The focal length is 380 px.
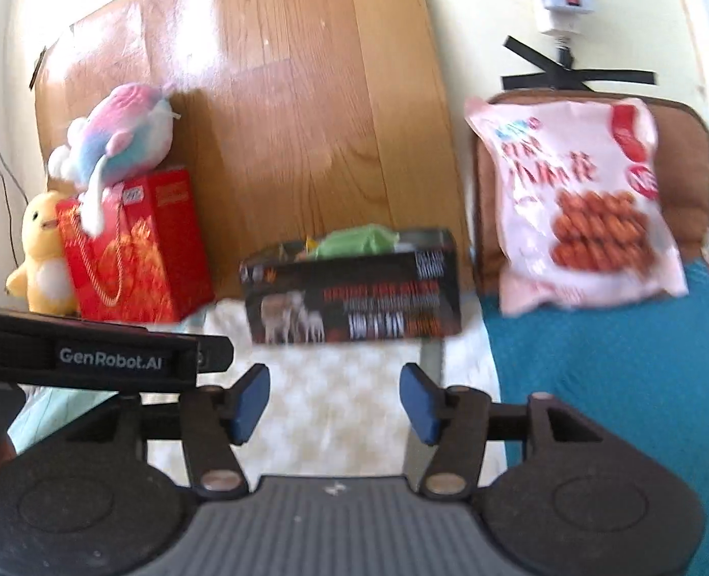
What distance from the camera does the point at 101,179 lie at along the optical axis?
0.380 metres

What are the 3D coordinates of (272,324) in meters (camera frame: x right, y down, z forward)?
(-0.082, 0.038, 0.376)

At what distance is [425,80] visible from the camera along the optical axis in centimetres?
39.7

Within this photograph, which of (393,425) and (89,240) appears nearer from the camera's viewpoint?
(393,425)

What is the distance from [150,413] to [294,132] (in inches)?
17.56

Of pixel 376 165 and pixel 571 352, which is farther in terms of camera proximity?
pixel 376 165

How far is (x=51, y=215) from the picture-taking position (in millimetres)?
448

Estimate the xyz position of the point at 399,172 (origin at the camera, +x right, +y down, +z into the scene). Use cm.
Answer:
(5.8, -14.4, 45.7)

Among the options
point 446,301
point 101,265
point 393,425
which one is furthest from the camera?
point 101,265

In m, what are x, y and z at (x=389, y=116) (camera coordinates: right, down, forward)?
(0.044, -0.207, 0.424)

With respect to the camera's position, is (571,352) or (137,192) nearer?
(571,352)

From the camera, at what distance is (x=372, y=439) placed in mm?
221

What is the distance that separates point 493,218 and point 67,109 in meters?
0.759

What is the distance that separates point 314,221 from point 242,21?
310 mm

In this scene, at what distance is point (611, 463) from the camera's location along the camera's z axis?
0.053 meters

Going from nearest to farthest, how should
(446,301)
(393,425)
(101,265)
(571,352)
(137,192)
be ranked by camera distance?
(393,425) → (571,352) → (446,301) → (137,192) → (101,265)

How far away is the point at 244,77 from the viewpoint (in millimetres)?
442

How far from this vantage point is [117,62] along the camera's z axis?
0.458 meters

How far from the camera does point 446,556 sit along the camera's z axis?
3.9cm

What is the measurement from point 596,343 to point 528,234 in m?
0.138

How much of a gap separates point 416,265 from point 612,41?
43.2cm

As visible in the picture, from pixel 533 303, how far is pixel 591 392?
0.146 meters

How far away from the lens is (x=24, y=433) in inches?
8.57
